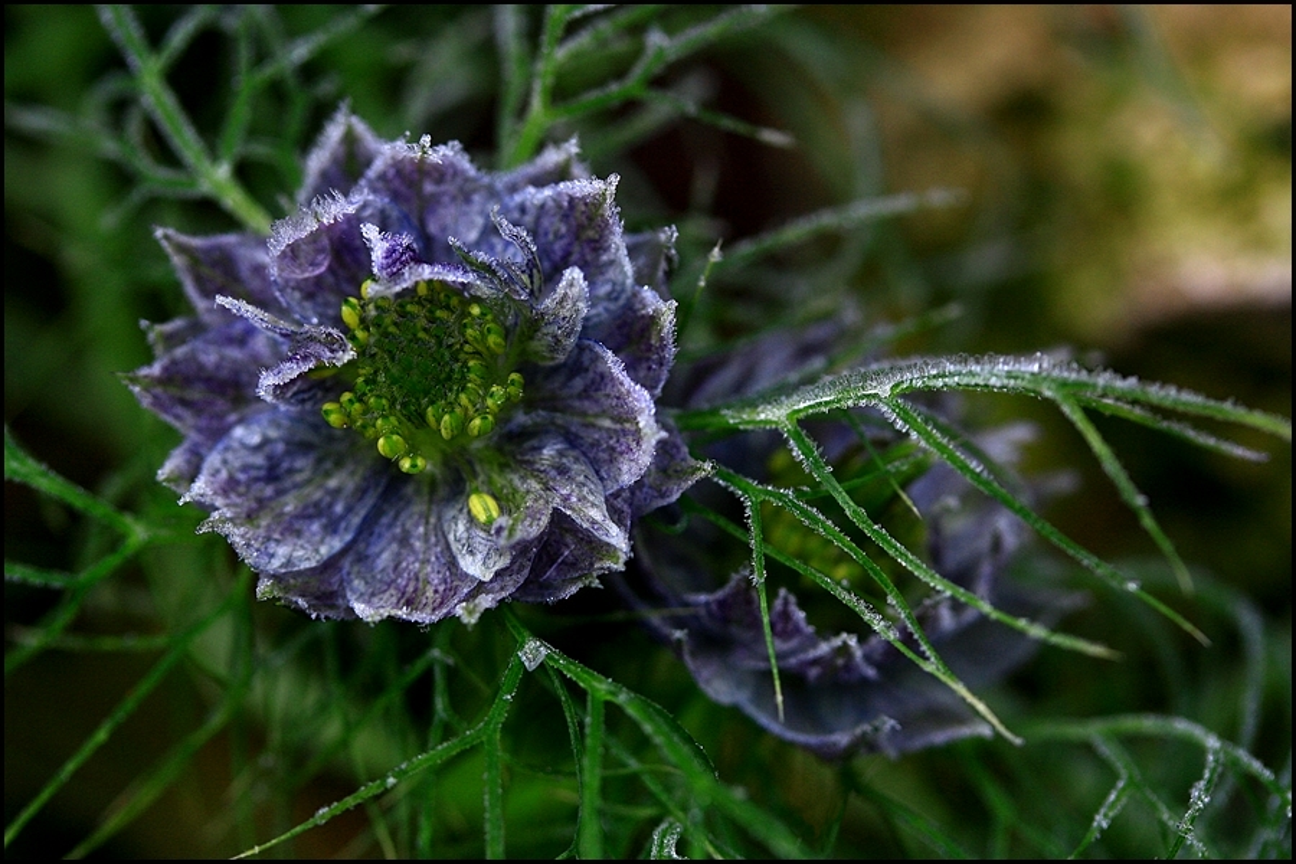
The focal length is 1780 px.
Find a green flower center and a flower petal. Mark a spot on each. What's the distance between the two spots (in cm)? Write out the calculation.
Green flower center: pixel (425, 375), depth ≈ 12.4 cm
Flower petal: pixel (287, 490), depth ≈ 12.4 cm
Offset across the image ≈ 1.3 cm
Depth offset = 12.4 - 12.4 = 0.0 cm
Distance = √(offset across the image² + depth offset²) = √(1.3² + 0.0²) = 1.3 cm
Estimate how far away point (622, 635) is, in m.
0.14
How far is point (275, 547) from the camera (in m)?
0.12
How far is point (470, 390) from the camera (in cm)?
12.3
